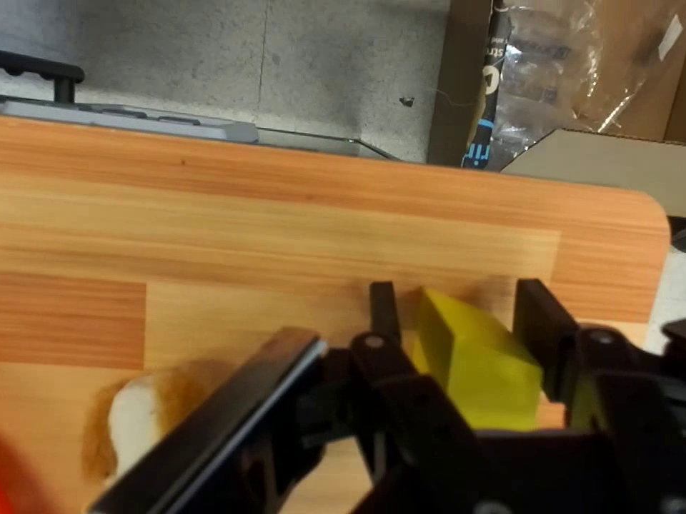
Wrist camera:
What's the distance from my viewpoint to the spot at (624,293)?
[1] 17.8cm
[2] 5.8cm
[3] 10.2cm
[4] 3.3cm
[1]
what is distance of the spot at (191,373) to the camera
[1] 8.7cm
[2] 36.3cm
[3] 74.0cm
[4] 17.8cm
[4]
Not the pixel distance, the real one: how far is the spot at (679,443) from the spot at (528,268)?
[1] 10.1cm
[2] 57.4cm
[3] 18.0cm
[4] 32.1cm
[1]
Is it more than 50cm from the camera to the spot at (594,125)?
[1] No
[2] Yes
[2]
